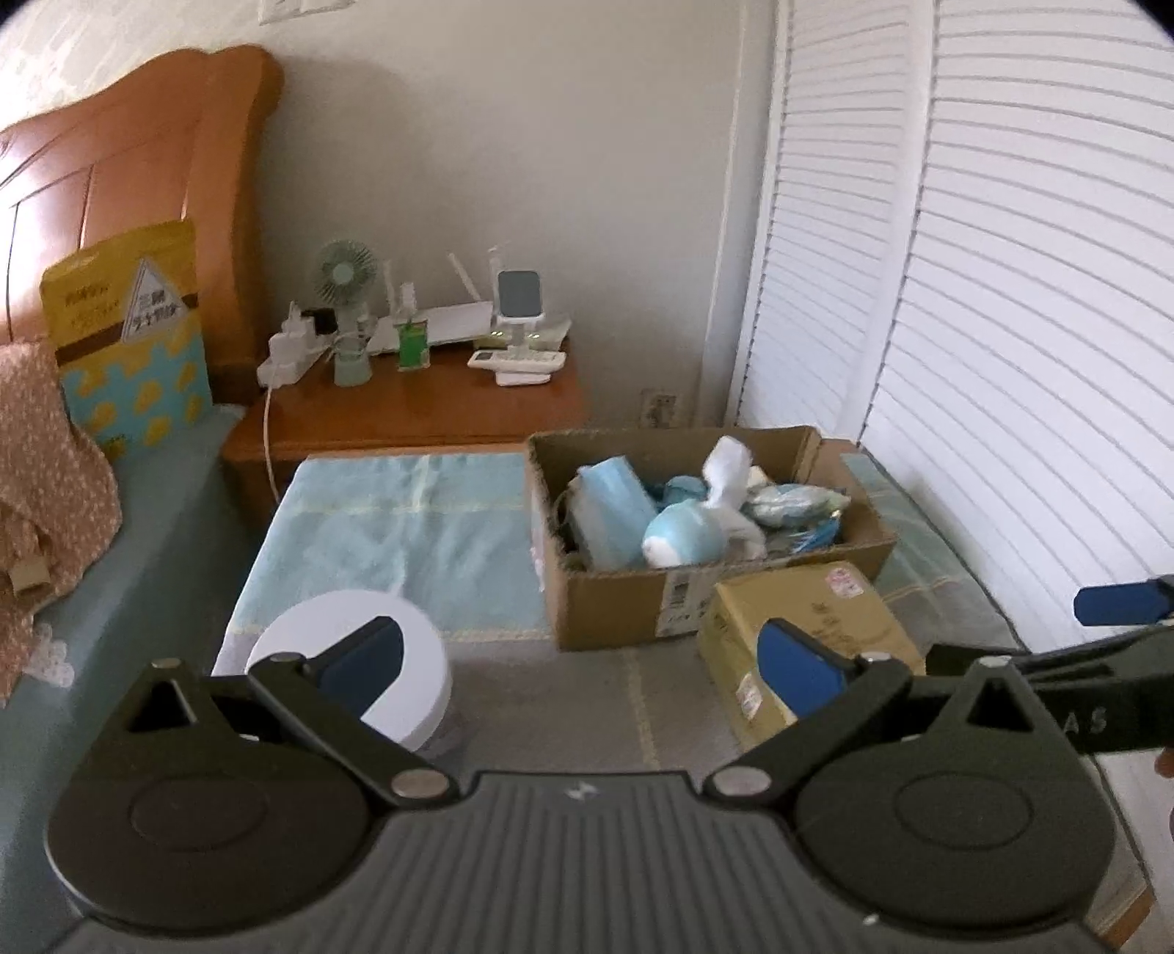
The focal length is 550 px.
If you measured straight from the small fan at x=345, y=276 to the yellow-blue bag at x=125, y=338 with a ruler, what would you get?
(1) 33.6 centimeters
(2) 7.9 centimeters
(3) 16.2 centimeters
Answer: 1
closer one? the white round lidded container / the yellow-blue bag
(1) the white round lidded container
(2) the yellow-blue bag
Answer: 1
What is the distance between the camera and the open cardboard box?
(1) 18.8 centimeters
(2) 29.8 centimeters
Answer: 2
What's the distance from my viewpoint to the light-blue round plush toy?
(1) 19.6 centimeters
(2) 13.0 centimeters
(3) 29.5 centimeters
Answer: 3
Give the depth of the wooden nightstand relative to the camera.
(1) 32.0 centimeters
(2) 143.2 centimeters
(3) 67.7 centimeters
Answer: 3
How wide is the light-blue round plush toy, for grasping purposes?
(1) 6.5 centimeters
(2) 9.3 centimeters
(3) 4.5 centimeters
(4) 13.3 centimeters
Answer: 3
